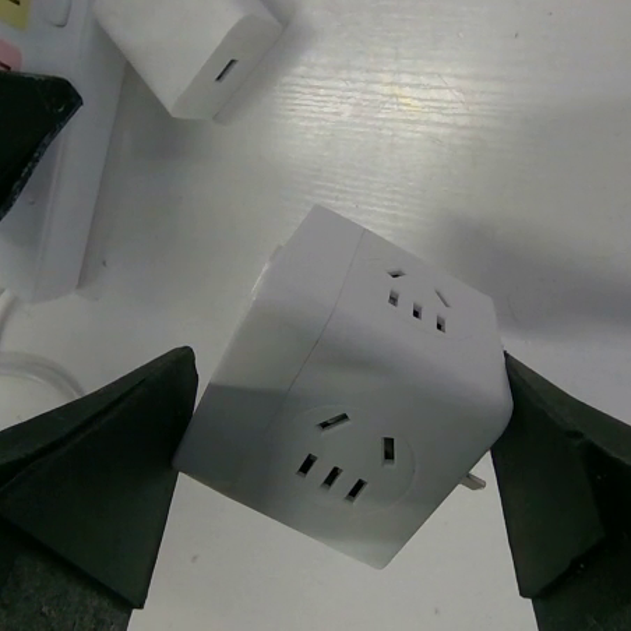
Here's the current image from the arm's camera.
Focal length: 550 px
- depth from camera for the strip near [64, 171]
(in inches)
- 10.2 inches
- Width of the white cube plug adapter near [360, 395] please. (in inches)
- 2.3 inches
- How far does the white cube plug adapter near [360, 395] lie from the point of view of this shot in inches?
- 4.5 inches
